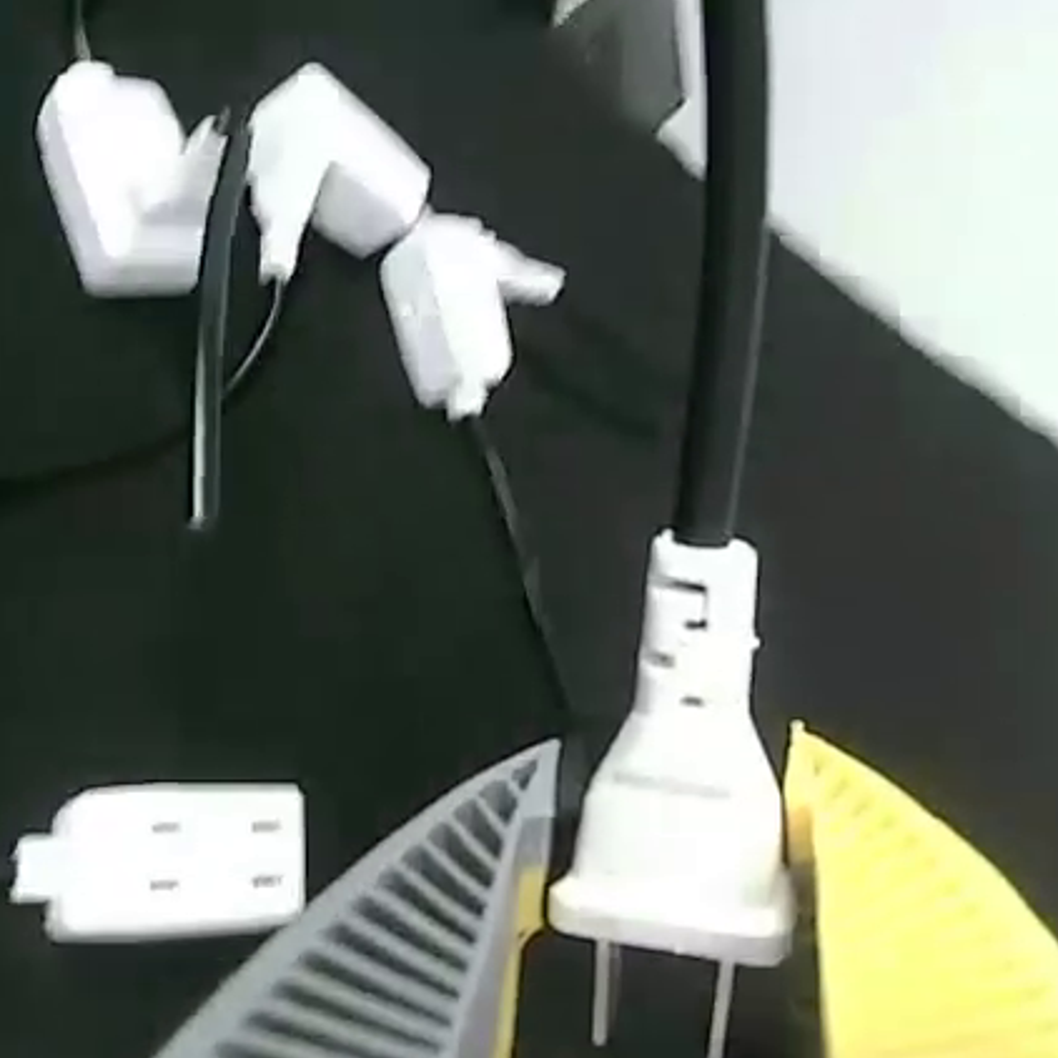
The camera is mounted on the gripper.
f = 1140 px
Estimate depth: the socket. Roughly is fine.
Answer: about 10 inches
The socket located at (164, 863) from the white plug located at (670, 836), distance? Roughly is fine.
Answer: about 7 inches
